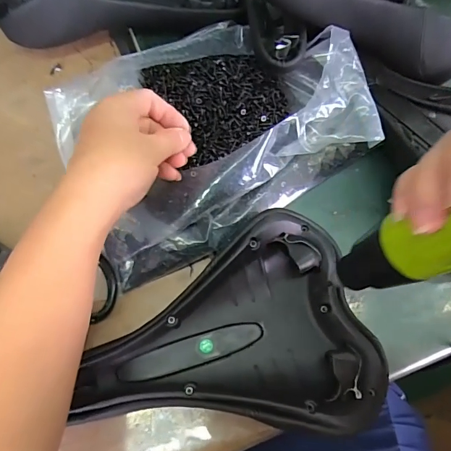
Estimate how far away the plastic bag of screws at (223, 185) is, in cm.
36.3
